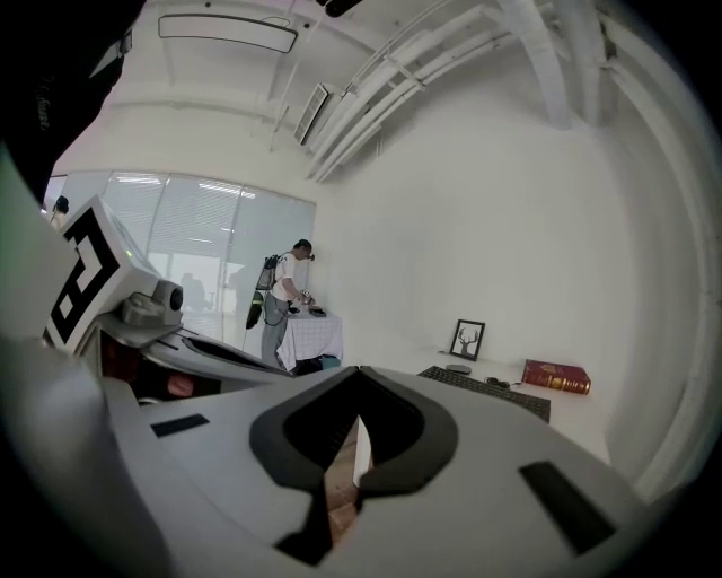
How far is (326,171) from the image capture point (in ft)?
7.251

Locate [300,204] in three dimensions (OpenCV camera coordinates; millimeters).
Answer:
(-925, -1206, 2338)

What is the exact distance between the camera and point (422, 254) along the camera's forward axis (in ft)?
3.778

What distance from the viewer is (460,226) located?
927mm

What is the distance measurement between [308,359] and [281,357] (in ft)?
1.364

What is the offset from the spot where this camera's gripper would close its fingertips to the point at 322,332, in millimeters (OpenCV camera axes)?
(-453, 485, 1771)

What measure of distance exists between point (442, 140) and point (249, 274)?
8.174 ft

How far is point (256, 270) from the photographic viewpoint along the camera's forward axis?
2016 millimetres

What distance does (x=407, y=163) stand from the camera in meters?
1.337

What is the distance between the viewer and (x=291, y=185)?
2235 mm

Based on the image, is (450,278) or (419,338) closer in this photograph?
(450,278)

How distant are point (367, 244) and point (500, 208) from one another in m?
1.206

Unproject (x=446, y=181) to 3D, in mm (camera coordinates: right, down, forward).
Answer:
(585, -728, 1015)

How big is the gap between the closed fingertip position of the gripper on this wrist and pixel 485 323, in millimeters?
943

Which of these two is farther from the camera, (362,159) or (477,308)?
(362,159)

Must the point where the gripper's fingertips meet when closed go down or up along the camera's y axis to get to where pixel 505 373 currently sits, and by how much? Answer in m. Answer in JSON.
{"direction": "down", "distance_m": 0.323}

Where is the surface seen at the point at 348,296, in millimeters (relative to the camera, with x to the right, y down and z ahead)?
(-161, 124, 1901)

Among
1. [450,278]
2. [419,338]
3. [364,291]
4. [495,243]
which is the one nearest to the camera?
[495,243]

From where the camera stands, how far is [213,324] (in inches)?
67.09

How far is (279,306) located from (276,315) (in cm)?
10.3

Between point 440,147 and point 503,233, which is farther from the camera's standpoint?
point 440,147

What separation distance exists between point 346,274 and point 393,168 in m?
1.246

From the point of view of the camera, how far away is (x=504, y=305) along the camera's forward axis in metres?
0.702

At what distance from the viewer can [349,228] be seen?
6.765 feet

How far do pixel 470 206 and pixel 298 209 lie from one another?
2.255 meters

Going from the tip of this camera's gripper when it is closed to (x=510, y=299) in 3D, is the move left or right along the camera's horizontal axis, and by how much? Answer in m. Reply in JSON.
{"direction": "right", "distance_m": 0.731}

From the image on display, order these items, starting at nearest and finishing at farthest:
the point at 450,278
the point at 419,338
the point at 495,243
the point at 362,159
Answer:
1. the point at 495,243
2. the point at 450,278
3. the point at 419,338
4. the point at 362,159
